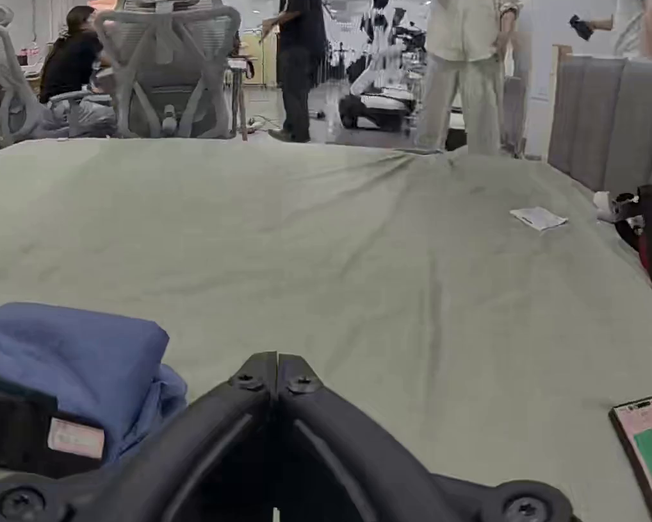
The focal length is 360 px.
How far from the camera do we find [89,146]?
3.292ft

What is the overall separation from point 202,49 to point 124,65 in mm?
298

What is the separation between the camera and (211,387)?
29.6cm

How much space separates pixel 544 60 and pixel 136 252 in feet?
10.535

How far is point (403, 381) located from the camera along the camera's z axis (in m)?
0.322

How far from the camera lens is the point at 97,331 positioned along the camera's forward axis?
239 mm

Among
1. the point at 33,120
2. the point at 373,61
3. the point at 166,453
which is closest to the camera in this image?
the point at 166,453

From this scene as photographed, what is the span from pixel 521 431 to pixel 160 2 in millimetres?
1321

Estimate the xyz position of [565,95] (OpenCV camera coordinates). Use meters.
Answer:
(0.723, -0.442, 0.856)

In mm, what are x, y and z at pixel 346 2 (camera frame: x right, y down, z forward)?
(587, -5408, 6399)

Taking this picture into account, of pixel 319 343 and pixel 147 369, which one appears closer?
pixel 147 369

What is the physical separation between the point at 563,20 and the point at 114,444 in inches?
136.41

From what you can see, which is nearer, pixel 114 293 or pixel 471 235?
pixel 114 293

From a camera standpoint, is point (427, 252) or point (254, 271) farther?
point (427, 252)

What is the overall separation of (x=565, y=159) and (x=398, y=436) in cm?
98.6

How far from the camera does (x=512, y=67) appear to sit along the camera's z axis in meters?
2.856

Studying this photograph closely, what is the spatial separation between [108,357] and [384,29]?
12.413ft

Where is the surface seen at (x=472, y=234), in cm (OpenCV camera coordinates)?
(24.1, -3.7, 57.3)

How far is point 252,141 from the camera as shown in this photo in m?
1.070

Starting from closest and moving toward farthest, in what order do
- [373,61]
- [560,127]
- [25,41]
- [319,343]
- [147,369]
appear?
[147,369] → [319,343] → [560,127] → [373,61] → [25,41]

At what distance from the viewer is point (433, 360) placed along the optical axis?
343 millimetres

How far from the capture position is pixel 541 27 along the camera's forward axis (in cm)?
220.8

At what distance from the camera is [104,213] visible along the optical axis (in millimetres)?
570
